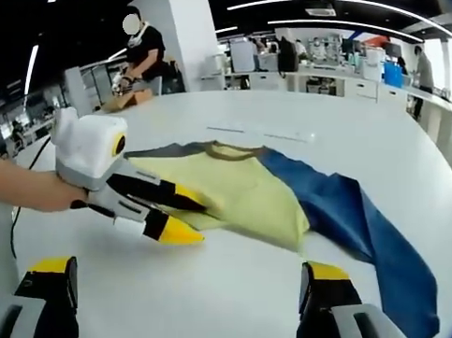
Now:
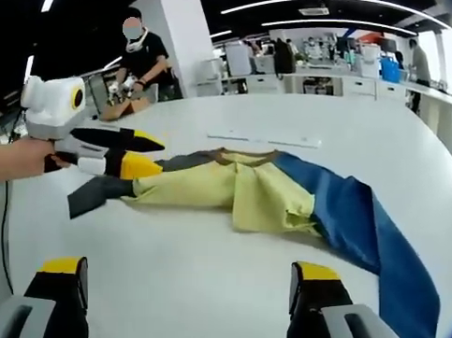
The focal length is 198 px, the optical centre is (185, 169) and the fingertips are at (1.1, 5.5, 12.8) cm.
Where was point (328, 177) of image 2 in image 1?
[310, 175]
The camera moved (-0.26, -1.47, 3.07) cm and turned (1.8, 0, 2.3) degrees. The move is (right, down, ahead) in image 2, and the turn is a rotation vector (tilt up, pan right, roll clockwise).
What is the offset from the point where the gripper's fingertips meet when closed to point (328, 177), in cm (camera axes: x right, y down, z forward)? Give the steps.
Match in image 1: (310, 175)
Lens distortion: too large to triangulate
Depth ~ 24.8 cm
Right of the camera ~ 21.9 cm
Down from the camera ~ 1.2 cm
From the fingertips = (right, down, depth) - fingertips = (21.9, 1.2, 24.8) - (1.1, 5.5, 12.8) = (20.8, -4.3, 12.0) cm
Would the fingertips close on that exact spot? no
